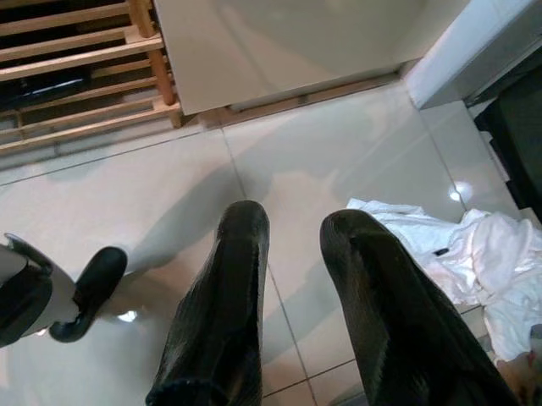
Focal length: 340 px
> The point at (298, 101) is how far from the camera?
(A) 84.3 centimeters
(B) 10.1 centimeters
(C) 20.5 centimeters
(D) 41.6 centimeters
A
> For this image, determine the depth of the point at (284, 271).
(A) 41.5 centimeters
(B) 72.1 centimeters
B
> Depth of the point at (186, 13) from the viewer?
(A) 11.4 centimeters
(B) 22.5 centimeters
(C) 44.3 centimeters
C
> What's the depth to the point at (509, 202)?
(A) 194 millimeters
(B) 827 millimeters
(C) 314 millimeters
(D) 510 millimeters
B
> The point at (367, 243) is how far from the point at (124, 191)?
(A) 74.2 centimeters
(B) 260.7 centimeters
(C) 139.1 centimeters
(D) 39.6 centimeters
A
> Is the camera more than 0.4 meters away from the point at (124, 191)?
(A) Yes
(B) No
A
